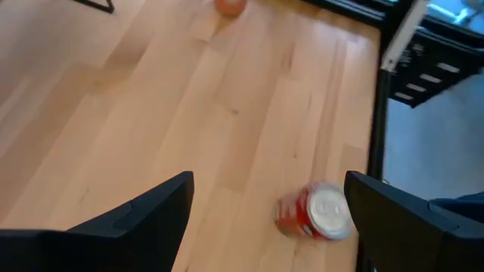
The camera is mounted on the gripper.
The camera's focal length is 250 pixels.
Question: What is the remaining forward travel for the fingers to reach the can at (314, 214)?
Answer: 111 mm

Question: Please state the horizontal and vertical adjustment that aligns the gripper's axis with the can at (314, 214).
Answer: 61 mm to the right, 101 mm down

